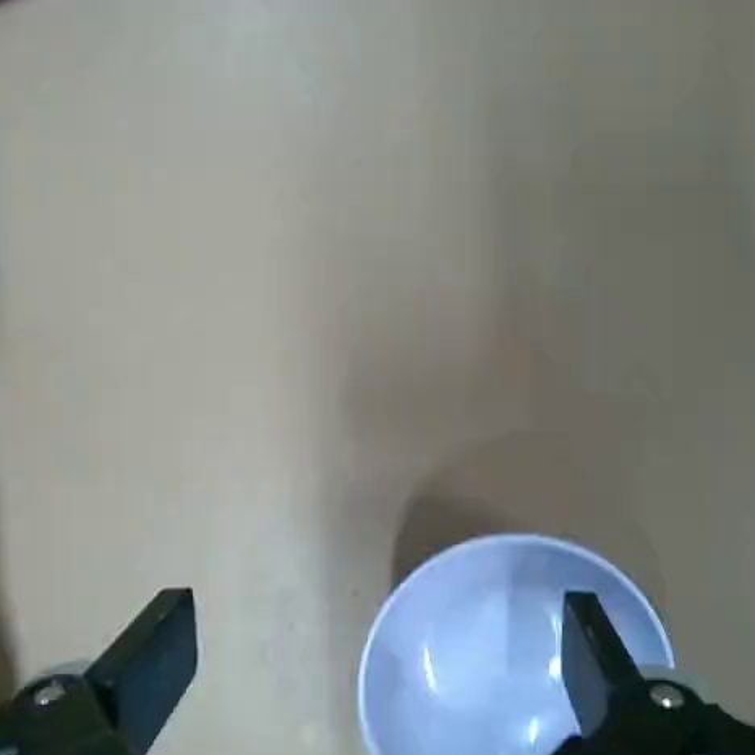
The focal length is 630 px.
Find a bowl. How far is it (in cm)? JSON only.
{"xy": [462, 689], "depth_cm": 30.0}
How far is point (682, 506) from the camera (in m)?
0.31
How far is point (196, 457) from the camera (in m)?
0.31
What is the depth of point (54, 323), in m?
0.31
